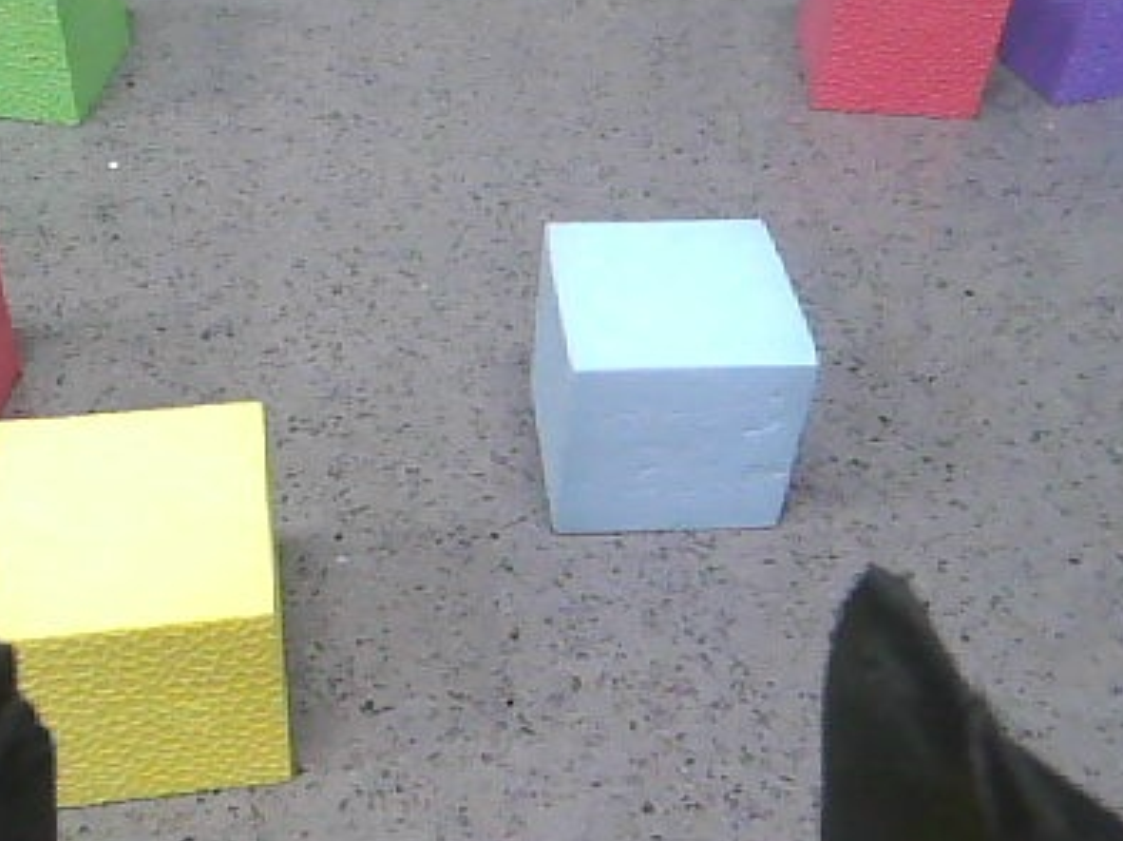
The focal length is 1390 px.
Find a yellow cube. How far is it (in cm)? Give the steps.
Position in the image: (121, 560)
Opposite edges: (105, 416), (135, 796)
Span in pixels = sqrt((135 - 105)^2 + (796 - 416)^2) = 381 px
Physical span: about 8.3 cm
Distance from the camera = focal length * physical span / span in pixels = 1390 * 8.3 / 381 = 30.3 cm
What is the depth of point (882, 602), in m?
0.106
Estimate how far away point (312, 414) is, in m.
0.401
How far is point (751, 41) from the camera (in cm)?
56.6
